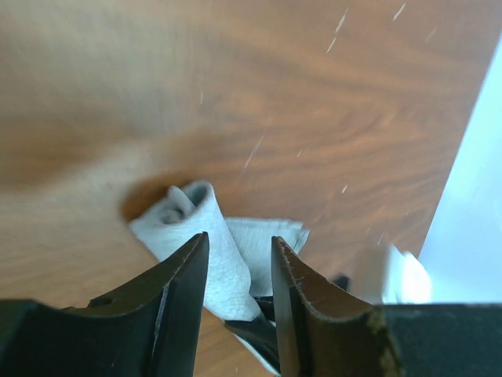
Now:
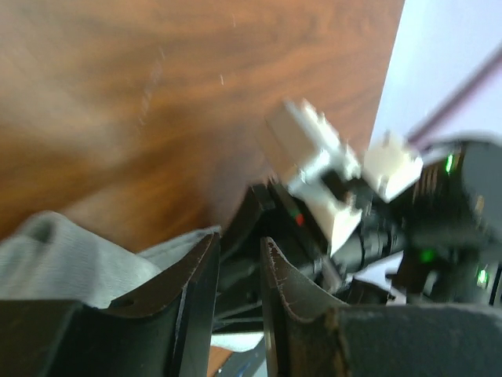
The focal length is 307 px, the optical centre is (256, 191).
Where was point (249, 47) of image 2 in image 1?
[322, 133]
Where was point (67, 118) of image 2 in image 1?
[202, 165]
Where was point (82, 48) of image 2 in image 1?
[220, 128]
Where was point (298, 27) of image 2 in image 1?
[364, 121]
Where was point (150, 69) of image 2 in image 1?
[254, 142]
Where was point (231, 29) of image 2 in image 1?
[312, 121]
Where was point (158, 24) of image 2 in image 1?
[264, 117]
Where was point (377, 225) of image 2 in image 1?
hidden
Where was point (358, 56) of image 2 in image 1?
[420, 145]
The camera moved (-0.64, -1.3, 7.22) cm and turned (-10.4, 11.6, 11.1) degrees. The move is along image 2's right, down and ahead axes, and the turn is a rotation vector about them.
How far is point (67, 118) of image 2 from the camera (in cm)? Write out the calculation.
In image 1: (202, 165)
Lens distortion: small
With the camera's turn undone = (202, 165) rotated by (10.4, -11.6, -11.1) degrees = (122, 123)
Disparity in x = 122 - 67 = 55 px
Pixels from centre = 122 - 256 = -134 px
Depth = (focal length × move right - pixels from centre × move ahead) / disparity = (307 × (-0.64) - (-134) × 7.22) / 55 = (-196.48 - (-967.48)) / 55 = 771 / 55 = 14.0 cm
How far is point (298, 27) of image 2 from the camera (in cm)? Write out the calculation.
In image 1: (364, 121)
Lens distortion: small
With the camera's turn undone = (364, 121) rotated by (10.4, -11.6, -11.1) degrees = (282, 50)
Disparity in y = 50 - 27 = 23 px
Pixels from centre = 50 - 191 = -141 px
Depth = (focal length × move down - pixels from centre × move ahead) / disparity = (307 × (-1.3) - (-141) × 7.22) / 23 = (-399.1 - (-1018.02)) / 23 = 618.92 / 23 = 26.9 cm
